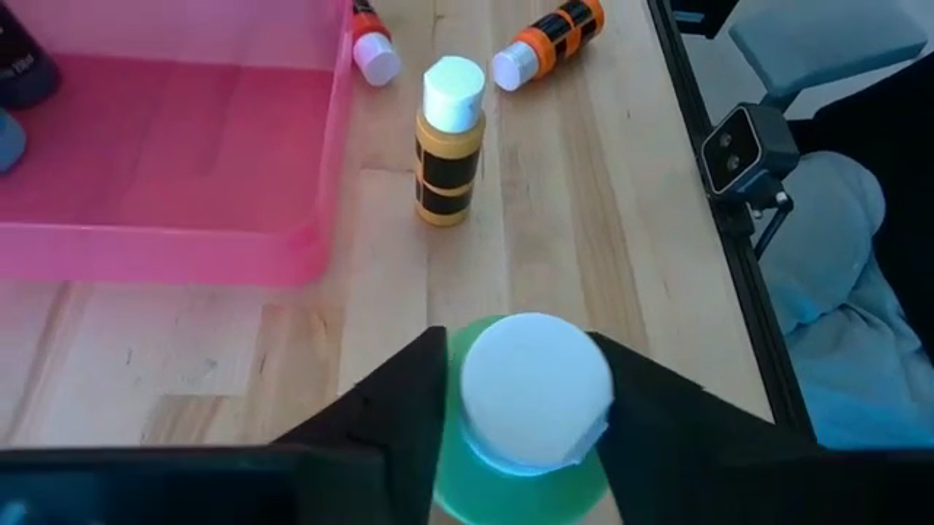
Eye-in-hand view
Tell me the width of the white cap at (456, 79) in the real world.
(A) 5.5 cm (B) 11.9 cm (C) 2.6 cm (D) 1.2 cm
(C) 2.6 cm

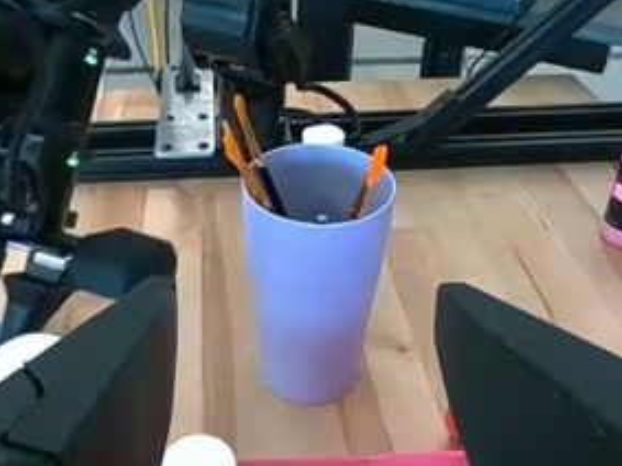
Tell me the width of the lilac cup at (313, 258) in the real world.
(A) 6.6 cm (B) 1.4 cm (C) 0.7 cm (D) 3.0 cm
(A) 6.6 cm

